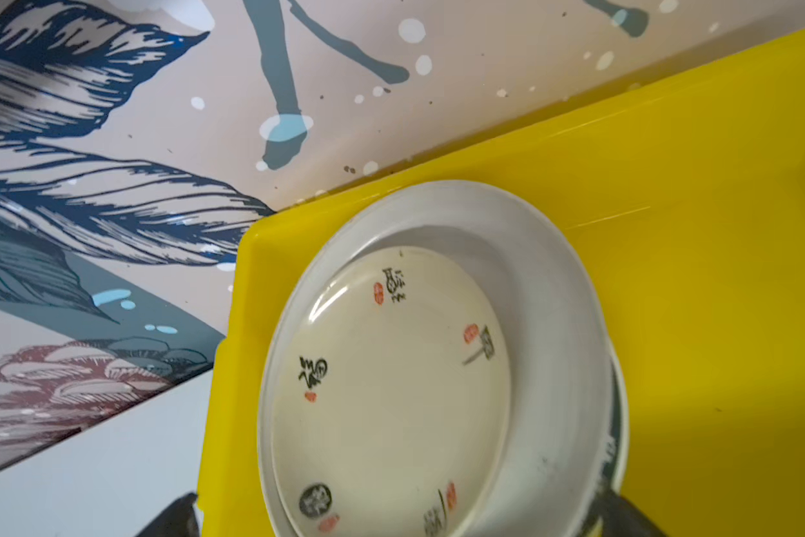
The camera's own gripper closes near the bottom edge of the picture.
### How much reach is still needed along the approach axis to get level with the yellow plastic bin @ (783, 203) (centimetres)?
18.5 cm

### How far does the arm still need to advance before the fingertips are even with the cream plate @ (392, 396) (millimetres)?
122 mm

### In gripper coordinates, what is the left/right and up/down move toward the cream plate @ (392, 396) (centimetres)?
left: 0.2 cm and down: 7.7 cm

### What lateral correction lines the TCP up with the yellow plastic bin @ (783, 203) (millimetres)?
right: 232 mm

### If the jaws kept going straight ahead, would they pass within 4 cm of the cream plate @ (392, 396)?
no

